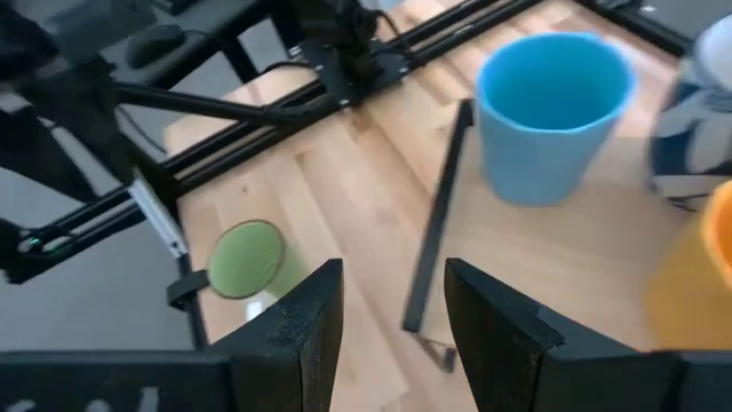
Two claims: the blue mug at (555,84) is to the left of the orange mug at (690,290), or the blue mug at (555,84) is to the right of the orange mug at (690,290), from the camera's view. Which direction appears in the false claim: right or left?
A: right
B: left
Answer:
A
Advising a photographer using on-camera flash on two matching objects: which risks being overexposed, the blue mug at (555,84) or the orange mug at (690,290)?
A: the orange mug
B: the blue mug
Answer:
A
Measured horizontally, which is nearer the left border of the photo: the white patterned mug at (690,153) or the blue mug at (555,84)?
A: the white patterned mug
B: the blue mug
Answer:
B
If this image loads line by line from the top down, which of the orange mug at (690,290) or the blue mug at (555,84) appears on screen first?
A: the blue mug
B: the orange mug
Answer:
A
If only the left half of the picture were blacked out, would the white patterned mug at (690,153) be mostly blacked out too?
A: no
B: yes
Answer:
A
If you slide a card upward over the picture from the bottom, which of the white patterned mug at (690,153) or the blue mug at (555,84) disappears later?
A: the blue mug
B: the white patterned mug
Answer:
A
